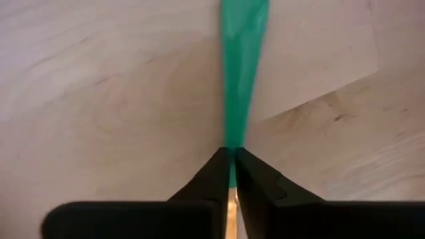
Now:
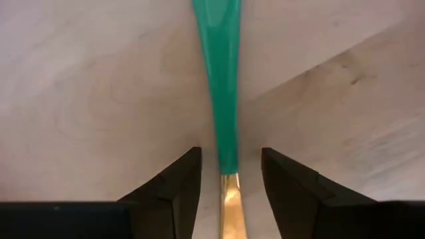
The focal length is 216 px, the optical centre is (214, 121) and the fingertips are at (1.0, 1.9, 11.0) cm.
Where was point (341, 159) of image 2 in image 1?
[321, 185]
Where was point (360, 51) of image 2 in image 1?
[345, 93]
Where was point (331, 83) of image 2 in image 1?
[317, 119]
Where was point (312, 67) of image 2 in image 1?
[305, 102]
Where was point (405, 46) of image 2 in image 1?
[383, 93]
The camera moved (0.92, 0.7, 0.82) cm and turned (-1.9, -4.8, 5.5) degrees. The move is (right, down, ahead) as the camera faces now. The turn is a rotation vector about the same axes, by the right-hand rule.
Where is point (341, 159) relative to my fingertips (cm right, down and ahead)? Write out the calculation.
Match in image 1: (321, 185)
Lens distortion: small
With the camera's turn undone = (321, 185) rotated by (1.9, 4.8, -5.5) degrees = (349, 168)
Shift in y = 168 - 159 = 9 px, too small to triangulate
Depth ≈ 11.5 cm
Right of the camera = (x - centre x) × depth / focal length = (341 - 214) × 11.5 / 216 = 6.8 cm
Down from the camera = (y - centre y) × depth / focal length = (159 - 121) × 11.5 / 216 = 2.0 cm
From the fingertips = (right, down, depth) - fingertips = (6.8, 2.0, 11.5) - (1.0, 1.9, 11.0) = (5.8, 0.1, 0.5) cm
Would the fingertips close on that exact spot? no
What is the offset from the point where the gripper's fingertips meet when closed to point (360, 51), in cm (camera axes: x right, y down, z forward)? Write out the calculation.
Match in image 1: (345, 93)
Lens distortion: small
With the camera's turn undone = (345, 93) rotated by (1.9, 4.8, -5.5) degrees = (368, 70)
Shift in y = 70 - 51 = 19 px
Pixels from centre = 70 - 121 = -51 px
Depth = (focal length × move down - pixels from centre × move ahead) / shift = (216 × 0.7 - (-51) × 0.82) / 19 = (151.2 - (-41.82)) / 19 = 193.02 / 19 = 10.2 cm
Right of the camera = (x - centre x) × depth / focal length = (360 - 214) × 10.2 / 216 = 6.9 cm
Down from the camera = (y - centre y) × depth / focal length = (51 - 121) × 10.2 / 216 = -3.3 cm
From the fingertips = (right, down, depth) - fingertips = (6.9, -3.3, 10.2) - (1.0, 1.9, 11.0) = (5.9, -5.2, -0.8) cm
Would the fingertips close on that exact spot? no
